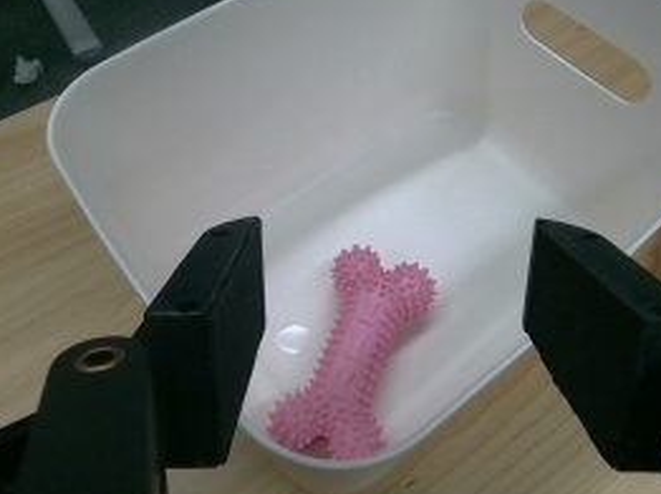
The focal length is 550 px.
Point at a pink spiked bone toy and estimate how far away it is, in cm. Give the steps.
Location: (326, 412)
Edges: (324, 439), (383, 270)
Size in pixels = √((383 − 324)² + (439 − 270)²) = 179 px
Real size ≈ 9.1 cm
Depth = focal length × real size ÷ size in pixels = 550 × 9.1 ÷ 179 = 28.0 cm
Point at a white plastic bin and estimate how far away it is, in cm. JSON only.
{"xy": [351, 109], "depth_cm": 34.6}
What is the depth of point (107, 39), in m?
1.361
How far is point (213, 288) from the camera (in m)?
0.078
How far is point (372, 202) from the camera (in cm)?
35.3
